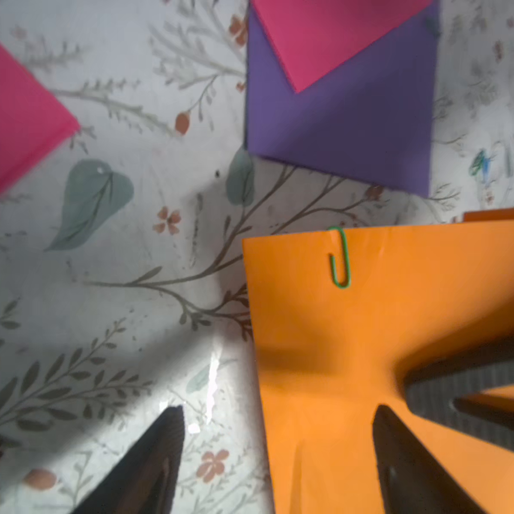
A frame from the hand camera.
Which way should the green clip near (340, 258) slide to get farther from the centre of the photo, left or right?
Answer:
Right
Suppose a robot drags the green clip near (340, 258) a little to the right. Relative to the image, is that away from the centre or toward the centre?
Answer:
Away from the centre
